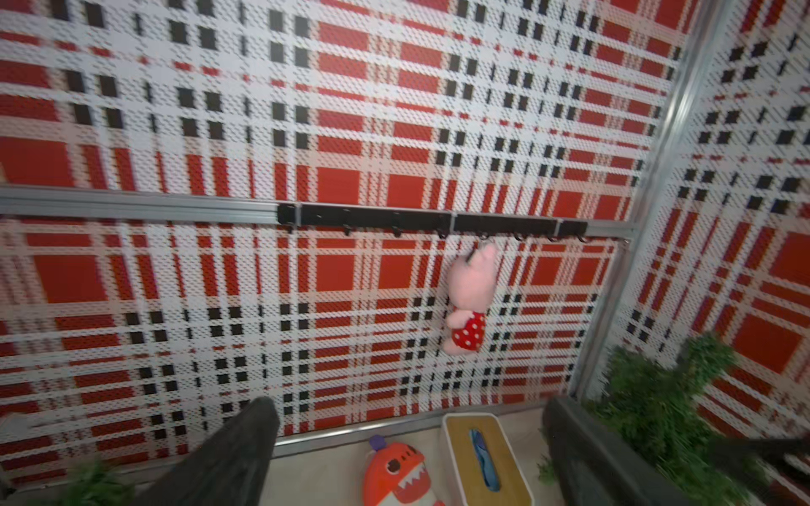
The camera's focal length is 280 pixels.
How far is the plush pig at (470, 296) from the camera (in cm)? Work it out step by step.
True size ~ 18.8 cm
Edges: (466, 353), (474, 250)
Size in the image = sqrt((474 - 466)**2 + (353 - 250)**2) = 103 px
Distance from the camera = focal length * true size / size in the image = 280 * 18.8 / 103 = 51.1 cm
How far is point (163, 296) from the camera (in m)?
0.447
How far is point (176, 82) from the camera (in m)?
0.362
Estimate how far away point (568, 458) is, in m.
0.083
